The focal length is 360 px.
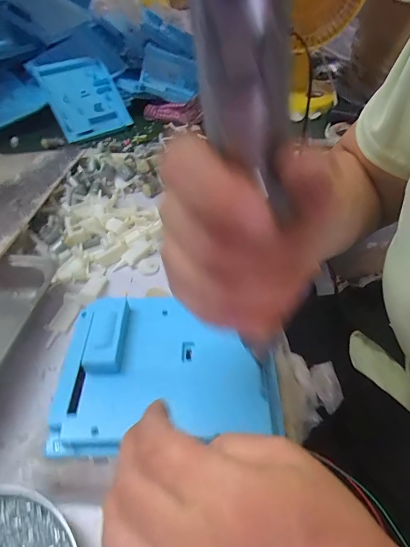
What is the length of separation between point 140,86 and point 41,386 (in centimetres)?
62.5

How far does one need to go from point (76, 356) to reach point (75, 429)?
5.5cm

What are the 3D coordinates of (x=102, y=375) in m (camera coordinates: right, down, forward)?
(-0.074, 0.074, 0.258)

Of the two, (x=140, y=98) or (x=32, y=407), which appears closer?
(x=32, y=407)

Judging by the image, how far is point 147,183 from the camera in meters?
0.544

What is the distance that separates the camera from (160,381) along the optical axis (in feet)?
0.854

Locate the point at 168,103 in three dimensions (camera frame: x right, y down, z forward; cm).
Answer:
(-7.8, -35.8, 75.6)

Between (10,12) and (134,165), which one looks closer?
(134,165)

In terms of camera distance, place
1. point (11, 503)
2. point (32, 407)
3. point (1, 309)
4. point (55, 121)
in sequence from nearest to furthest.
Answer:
point (11, 503), point (32, 407), point (1, 309), point (55, 121)

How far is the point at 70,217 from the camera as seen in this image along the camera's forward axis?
1.507ft

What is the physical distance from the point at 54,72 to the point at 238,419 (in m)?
0.729

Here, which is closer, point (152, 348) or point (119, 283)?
point (152, 348)

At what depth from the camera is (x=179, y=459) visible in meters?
0.155

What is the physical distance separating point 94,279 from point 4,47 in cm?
57.4

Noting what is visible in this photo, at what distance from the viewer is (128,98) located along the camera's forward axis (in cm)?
73.6

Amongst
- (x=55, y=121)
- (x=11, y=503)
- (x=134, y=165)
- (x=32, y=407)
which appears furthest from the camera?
(x=55, y=121)

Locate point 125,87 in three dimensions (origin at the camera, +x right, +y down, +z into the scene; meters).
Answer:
(-0.163, -0.379, 0.730)

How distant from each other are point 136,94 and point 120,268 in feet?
1.551

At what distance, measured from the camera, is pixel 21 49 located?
71.5 cm

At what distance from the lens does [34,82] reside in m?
0.698

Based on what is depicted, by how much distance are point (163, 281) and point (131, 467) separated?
264 mm

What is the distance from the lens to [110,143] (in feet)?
2.167

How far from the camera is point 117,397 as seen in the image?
0.250m
